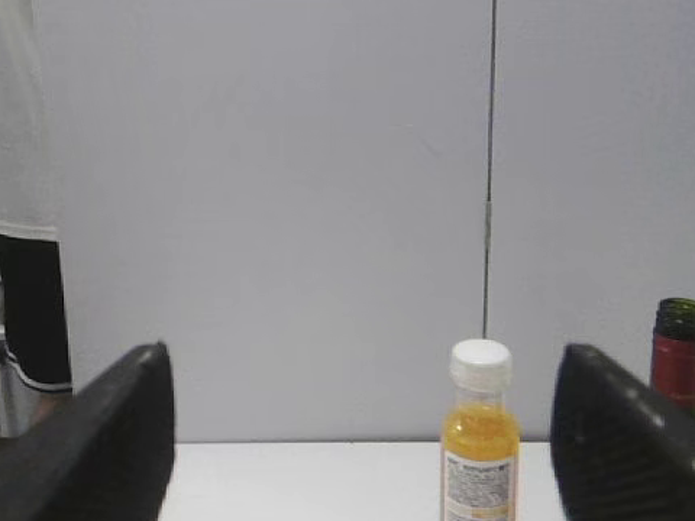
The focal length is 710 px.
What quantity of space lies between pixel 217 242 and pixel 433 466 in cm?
25.9

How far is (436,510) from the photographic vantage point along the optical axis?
0.555 m

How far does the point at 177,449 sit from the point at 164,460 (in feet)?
1.809

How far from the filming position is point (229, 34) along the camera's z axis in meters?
0.545

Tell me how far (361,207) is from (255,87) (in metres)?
0.130

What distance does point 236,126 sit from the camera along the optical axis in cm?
56.7

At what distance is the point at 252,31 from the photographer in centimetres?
54.4

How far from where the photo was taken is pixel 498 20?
0.540m

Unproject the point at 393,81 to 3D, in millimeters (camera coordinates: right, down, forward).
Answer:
(36, -142, 554)

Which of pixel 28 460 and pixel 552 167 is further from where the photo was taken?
pixel 552 167

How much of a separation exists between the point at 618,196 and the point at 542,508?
0.823 ft

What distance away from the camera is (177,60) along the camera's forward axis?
0.552m

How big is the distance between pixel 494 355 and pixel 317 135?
9.37 inches

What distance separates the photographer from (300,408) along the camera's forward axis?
25.19 inches

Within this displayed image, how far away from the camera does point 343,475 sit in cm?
59.8

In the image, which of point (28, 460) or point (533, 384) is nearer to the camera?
point (28, 460)

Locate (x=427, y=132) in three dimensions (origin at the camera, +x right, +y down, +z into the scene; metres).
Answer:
(0.065, -0.103, 0.566)

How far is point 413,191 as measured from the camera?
58.1cm

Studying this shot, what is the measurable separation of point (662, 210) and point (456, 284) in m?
0.177

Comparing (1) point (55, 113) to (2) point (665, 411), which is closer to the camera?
(2) point (665, 411)

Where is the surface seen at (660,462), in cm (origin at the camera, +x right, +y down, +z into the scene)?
(3.7, 2.3, 8.6)
